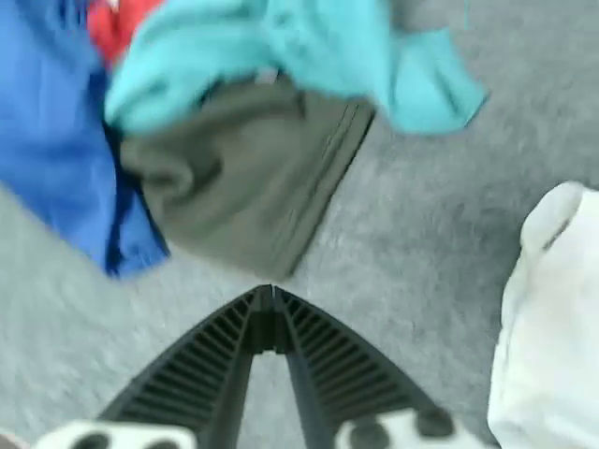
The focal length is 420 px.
The scene depth at point <320, 23> is 10.6 inches.
Point <301, 86> lies at roughly 11.5 inches from the camera.
From the lens, point <45, 131> is about 10.2 inches away.
Relative to the camera, point <224, 66> sits at a depth of 10.7 inches.
Looking through the camera, point <114, 433> is about 2.9 inches away.
